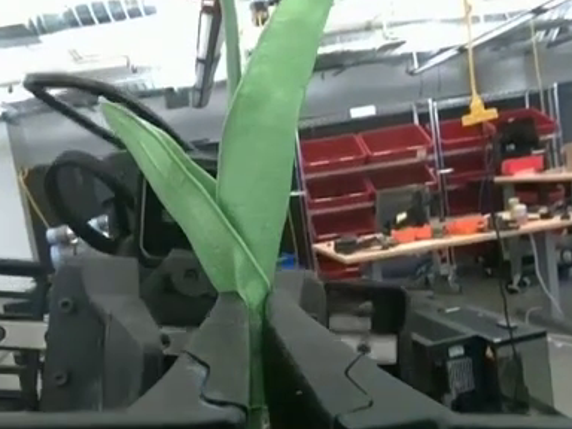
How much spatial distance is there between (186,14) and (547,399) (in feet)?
12.16

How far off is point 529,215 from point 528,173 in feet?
2.90

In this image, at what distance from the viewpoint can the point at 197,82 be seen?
4928 millimetres

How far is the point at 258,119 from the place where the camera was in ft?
0.36

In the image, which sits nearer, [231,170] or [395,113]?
[231,170]

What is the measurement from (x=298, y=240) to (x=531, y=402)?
2370 millimetres

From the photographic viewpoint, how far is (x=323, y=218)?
4246mm

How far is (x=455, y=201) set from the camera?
435.6cm

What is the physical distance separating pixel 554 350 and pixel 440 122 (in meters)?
2.18

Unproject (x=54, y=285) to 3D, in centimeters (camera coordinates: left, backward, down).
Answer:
(8.0, -15.5, 2.4)

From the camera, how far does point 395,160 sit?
170.01 inches

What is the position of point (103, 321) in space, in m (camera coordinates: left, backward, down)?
(0.056, -0.140, 0.033)

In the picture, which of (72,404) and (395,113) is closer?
(72,404)

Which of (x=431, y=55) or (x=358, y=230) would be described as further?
(x=431, y=55)

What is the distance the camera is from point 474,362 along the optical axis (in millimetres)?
2060

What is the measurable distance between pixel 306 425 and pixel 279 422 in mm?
15

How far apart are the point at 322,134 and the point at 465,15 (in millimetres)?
1788

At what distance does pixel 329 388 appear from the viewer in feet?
0.22

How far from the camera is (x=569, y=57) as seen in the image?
17.069ft

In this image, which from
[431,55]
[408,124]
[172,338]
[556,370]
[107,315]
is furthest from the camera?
[431,55]

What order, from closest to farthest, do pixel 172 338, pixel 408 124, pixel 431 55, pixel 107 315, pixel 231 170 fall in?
pixel 231 170 < pixel 107 315 < pixel 172 338 < pixel 408 124 < pixel 431 55

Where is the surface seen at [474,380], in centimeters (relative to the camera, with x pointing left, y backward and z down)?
(-75.5, -206.7, 67.9)

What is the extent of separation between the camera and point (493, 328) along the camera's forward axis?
2.15m
